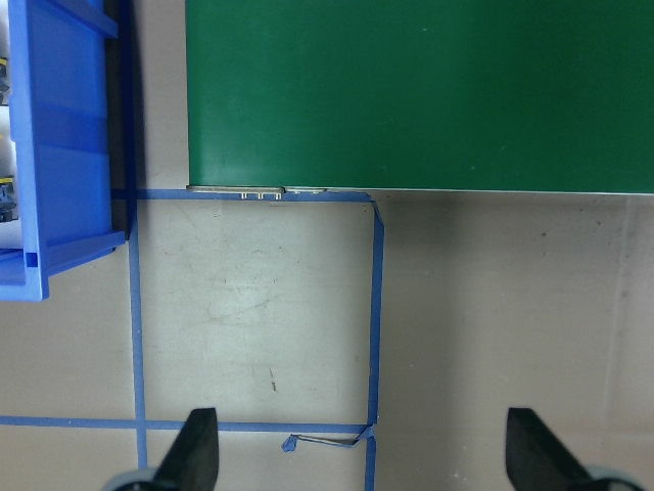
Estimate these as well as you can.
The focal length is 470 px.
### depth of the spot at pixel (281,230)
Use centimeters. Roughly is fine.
46

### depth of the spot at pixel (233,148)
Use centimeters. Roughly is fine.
38

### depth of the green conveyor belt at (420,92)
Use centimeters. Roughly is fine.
37

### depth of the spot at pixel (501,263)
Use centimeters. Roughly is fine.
46

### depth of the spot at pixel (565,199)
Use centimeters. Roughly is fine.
45

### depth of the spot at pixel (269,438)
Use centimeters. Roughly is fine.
49

